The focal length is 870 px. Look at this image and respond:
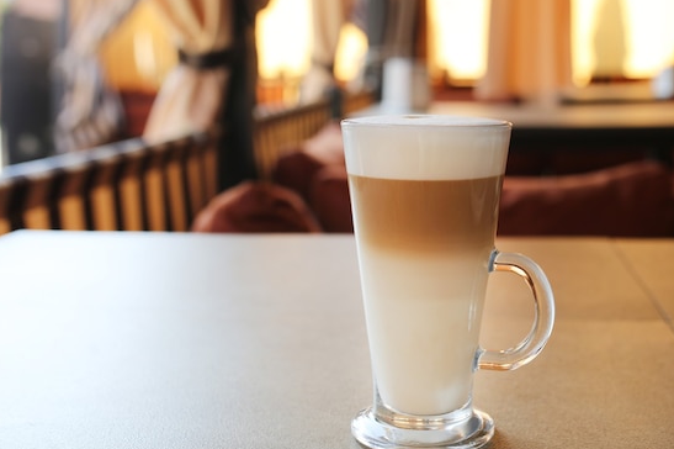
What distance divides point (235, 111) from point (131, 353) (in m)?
2.10

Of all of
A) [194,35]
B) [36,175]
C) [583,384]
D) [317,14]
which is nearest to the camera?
[583,384]

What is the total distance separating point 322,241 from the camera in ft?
3.95

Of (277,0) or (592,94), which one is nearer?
(592,94)

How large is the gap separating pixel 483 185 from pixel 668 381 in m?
0.25

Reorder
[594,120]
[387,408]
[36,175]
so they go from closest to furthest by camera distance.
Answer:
[387,408], [36,175], [594,120]

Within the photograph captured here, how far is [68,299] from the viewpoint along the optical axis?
2.85 feet

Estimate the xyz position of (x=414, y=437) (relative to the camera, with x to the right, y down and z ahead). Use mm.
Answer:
(46, 125, 513)

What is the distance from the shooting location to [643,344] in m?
0.73

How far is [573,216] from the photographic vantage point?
5.56 feet

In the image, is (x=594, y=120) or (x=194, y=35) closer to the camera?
(x=194, y=35)

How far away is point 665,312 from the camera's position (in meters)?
0.85

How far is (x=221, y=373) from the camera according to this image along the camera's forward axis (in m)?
0.65

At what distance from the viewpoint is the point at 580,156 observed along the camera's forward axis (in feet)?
16.9

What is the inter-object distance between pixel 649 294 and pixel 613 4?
7721mm

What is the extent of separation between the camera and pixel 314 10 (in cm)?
546

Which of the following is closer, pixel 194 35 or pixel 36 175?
pixel 36 175

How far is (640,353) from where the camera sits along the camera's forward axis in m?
0.71

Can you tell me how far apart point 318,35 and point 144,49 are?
2.41 m

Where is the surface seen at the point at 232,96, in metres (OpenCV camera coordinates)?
(-0.33, -0.40, 2.73)

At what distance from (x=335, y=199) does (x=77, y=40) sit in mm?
5231

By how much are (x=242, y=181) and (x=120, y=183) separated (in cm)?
89

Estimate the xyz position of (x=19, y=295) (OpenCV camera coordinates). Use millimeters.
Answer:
(-321, 71, 880)
